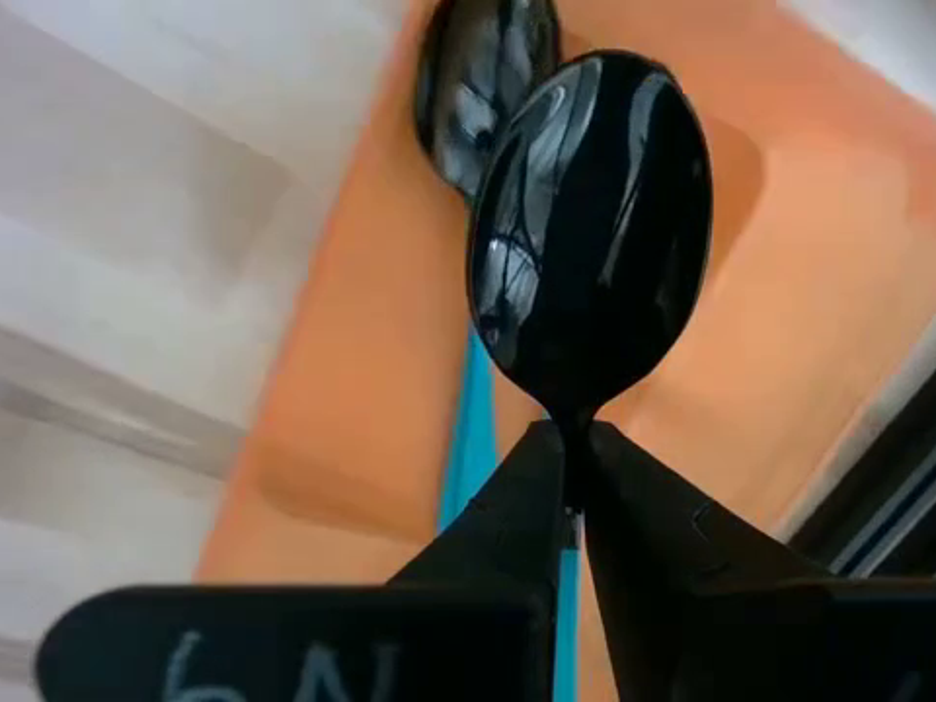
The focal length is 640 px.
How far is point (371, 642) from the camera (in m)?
0.034
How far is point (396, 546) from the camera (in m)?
0.220
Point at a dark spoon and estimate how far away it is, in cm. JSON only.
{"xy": [589, 223], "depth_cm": 8.4}
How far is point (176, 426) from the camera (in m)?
0.185
